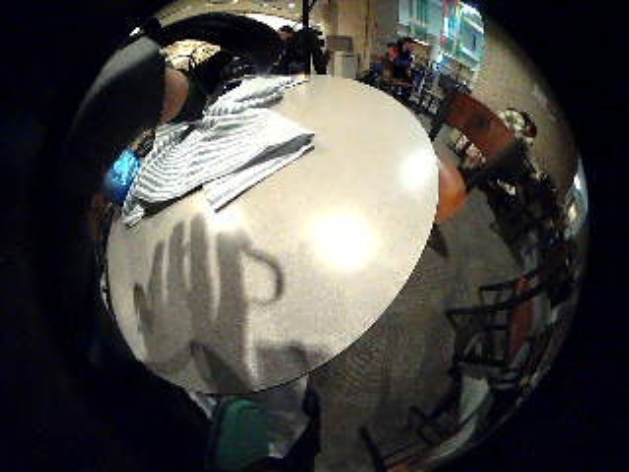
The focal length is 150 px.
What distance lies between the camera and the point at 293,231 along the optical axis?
0.304ft

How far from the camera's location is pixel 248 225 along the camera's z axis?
95 millimetres

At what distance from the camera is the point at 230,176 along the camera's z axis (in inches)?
4.39

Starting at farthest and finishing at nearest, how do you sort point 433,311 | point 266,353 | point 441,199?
1. point 433,311
2. point 441,199
3. point 266,353

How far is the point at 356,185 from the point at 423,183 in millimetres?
66

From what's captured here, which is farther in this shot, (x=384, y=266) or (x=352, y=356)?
(x=352, y=356)

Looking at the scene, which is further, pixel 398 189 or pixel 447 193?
pixel 447 193

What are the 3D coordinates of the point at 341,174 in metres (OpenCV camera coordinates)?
(0.017, -0.043, 0.114)

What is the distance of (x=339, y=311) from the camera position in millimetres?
71

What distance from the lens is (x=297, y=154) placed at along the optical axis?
0.396 ft

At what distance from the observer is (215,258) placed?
0.276 feet

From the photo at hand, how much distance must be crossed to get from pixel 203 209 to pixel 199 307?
76 millimetres

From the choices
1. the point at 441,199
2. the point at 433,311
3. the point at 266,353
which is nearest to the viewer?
the point at 266,353

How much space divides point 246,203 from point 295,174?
4.5cm

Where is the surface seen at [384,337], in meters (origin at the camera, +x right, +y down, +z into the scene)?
(0.313, 0.532, 0.571)

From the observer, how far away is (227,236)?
3.59 inches

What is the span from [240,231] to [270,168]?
5.8 cm

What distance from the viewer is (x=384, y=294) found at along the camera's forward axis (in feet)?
0.244

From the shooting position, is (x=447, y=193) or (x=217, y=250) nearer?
(x=217, y=250)

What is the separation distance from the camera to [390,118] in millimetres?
167

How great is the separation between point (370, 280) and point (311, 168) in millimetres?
95

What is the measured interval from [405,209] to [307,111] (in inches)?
7.11

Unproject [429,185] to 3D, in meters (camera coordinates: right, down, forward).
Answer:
(0.100, -0.037, 0.112)
